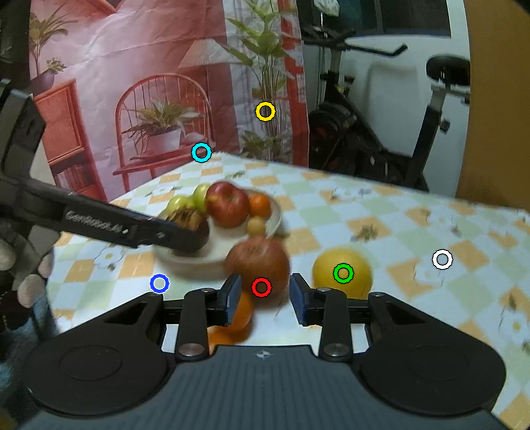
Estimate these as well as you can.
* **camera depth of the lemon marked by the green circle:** 19.8 cm
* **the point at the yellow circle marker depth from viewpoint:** 108.0 cm
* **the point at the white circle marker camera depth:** 25.0 cm
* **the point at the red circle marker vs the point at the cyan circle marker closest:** the point at the red circle marker
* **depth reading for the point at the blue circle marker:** 27.4 cm
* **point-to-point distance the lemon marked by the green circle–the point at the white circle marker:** 16.9 cm
